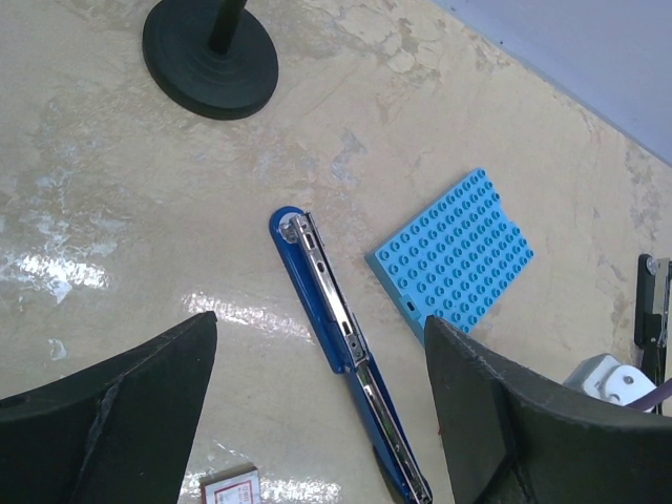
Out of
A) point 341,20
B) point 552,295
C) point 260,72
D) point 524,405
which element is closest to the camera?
point 524,405

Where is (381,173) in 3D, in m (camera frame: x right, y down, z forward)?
(0.040, -0.085, 0.426)

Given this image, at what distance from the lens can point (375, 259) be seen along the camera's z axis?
38.3cm

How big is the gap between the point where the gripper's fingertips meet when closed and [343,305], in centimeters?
20.2

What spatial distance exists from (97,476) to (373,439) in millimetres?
322

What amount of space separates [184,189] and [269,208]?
0.071 metres

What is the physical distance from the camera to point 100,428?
0.244 feet

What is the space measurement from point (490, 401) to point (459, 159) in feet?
1.441

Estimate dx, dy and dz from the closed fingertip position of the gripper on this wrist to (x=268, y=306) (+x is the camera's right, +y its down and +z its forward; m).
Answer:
(-0.054, 0.018, 0.193)

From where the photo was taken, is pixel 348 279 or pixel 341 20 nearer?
pixel 348 279

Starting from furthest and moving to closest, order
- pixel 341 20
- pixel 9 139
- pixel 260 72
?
pixel 341 20, pixel 260 72, pixel 9 139

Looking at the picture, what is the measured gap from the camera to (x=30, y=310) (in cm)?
26.5

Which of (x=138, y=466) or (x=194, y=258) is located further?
(x=194, y=258)

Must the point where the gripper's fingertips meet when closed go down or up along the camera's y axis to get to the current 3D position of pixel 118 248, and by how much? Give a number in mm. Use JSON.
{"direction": "up", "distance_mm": 30}

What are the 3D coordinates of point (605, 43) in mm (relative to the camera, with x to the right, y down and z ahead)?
(369, -298, 569)

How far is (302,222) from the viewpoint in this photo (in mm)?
348

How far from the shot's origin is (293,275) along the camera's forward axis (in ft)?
1.150

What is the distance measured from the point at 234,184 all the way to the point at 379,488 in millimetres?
293

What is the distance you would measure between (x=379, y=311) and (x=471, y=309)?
0.104 meters

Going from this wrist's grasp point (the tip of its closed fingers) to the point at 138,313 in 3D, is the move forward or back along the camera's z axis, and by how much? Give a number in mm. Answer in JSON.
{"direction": "forward", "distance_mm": 146}

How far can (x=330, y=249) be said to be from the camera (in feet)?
1.245

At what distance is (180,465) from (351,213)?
0.306m

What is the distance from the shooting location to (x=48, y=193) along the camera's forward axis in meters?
0.282

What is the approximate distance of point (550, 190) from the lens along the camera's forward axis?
56.1 cm

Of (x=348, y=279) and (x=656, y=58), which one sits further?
(x=656, y=58)

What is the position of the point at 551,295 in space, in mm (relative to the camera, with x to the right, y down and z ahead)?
(267, 51, 519)

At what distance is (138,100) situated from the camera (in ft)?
1.059
